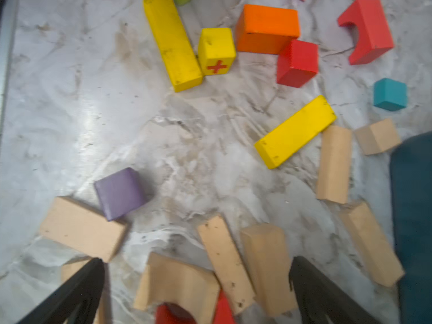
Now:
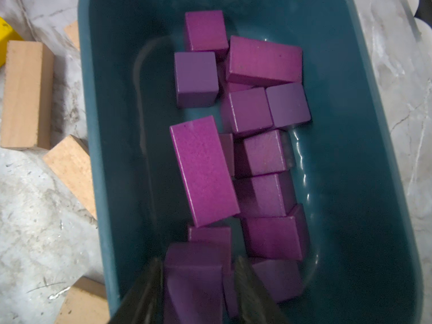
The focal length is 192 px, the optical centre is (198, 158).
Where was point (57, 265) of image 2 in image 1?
hidden
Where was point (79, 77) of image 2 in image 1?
[355, 155]
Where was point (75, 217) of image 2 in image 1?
[347, 259]
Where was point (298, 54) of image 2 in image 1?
out of view
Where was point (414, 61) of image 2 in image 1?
out of view
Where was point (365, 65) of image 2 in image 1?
out of view
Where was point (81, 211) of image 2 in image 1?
[351, 255]
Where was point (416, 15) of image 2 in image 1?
out of view
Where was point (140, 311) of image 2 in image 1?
on the gripper
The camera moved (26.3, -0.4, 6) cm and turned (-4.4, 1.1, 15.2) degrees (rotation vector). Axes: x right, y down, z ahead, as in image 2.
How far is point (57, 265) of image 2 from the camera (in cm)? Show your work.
In image 1: hidden, so can't triangulate
Depth ≈ 14.1 cm
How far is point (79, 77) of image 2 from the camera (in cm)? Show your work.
In image 1: (355, 155)
Lens distortion: small, but non-square pixels can throw off triangulation
Depth ≈ 15.8 cm
